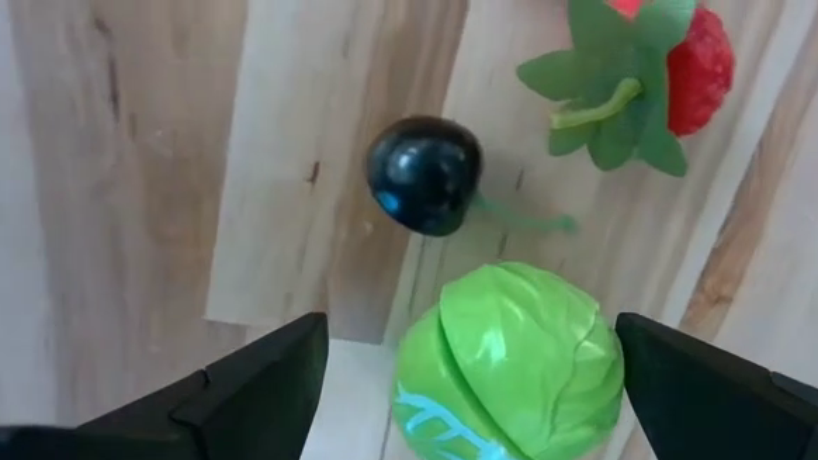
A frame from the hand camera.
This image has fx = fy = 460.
Which of the two gets the larger horizontal pixel coordinate, the bright green leafy ball or the red strawberry near (700,58)?
[A] the bright green leafy ball
[B] the red strawberry
-> [B] the red strawberry
If the photo is rotated 90 degrees clockwise, which ends up farther right: the red strawberry near (700,58) or the bright green leafy ball?
[A] the bright green leafy ball
[B] the red strawberry
-> [B] the red strawberry
Suppose the red strawberry near (700,58) stays put and the bright green leafy ball gets nudged toward it. Seen from the camera, does the bright green leafy ball slide left or right?
[A] left
[B] right
-> [B] right
